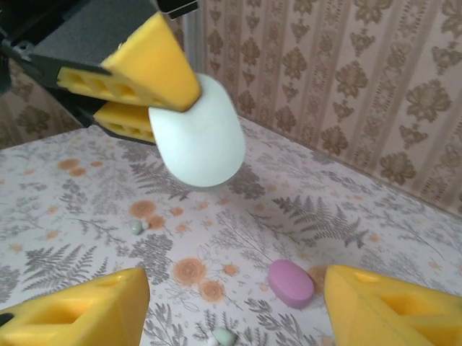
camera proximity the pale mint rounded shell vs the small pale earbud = The pale mint rounded shell.
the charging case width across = 60 mm.
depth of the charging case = 329 mm.
